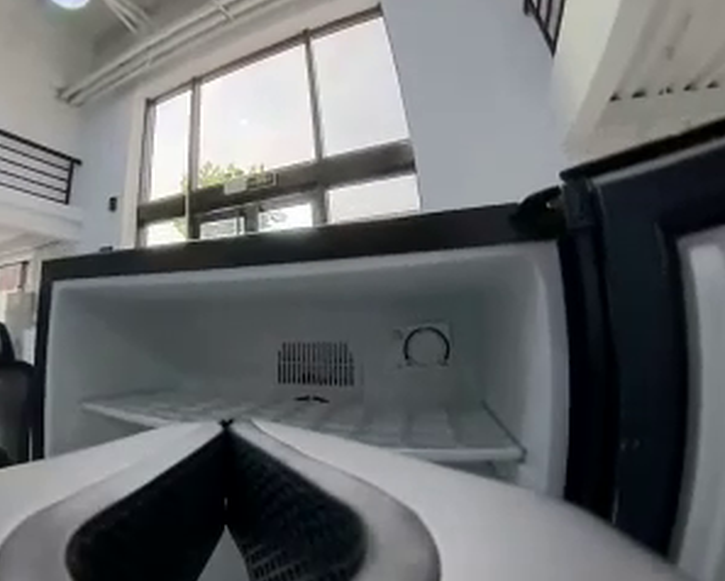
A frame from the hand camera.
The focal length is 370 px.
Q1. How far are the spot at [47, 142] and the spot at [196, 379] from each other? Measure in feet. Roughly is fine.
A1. 18 ft.

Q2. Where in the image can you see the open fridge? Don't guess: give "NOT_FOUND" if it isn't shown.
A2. [296, 362]

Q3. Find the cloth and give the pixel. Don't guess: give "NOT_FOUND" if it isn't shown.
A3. NOT_FOUND

